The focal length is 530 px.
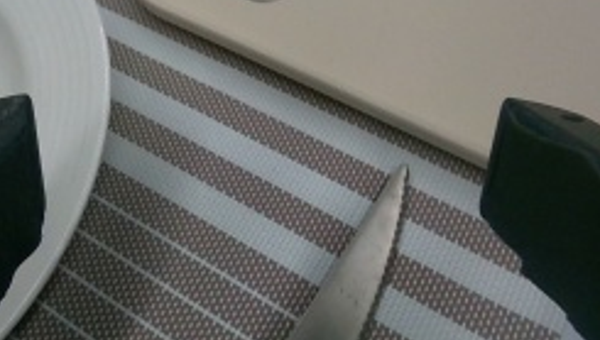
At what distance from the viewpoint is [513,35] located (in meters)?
0.21

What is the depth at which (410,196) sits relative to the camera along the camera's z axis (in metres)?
0.18

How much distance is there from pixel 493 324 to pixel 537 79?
0.09m

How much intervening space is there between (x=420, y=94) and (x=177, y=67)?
0.09 meters

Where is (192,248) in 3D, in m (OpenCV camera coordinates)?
(-0.035, 0.025, 0.170)

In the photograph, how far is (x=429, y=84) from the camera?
19.6 cm

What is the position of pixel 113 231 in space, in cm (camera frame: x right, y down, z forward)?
(-6.2, 2.0, 17.1)

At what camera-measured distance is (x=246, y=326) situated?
162 millimetres

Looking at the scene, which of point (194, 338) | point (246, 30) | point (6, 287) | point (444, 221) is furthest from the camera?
point (246, 30)

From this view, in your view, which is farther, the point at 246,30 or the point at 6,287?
the point at 246,30

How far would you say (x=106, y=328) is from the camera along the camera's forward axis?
158 millimetres

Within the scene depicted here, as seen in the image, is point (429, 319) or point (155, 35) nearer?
point (429, 319)

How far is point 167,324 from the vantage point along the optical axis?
160 millimetres

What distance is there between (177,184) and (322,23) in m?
0.08

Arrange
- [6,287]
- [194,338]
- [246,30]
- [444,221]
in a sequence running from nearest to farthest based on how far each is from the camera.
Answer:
[6,287], [194,338], [444,221], [246,30]

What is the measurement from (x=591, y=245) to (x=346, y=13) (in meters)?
0.14

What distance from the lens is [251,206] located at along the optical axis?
0.583 feet

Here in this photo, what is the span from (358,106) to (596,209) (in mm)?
113

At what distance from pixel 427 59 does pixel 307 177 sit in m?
0.06

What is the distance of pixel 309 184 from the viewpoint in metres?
0.18

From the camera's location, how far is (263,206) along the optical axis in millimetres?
178

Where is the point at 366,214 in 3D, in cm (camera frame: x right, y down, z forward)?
(2.0, 1.4, 17.6)

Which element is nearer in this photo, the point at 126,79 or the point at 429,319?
the point at 429,319
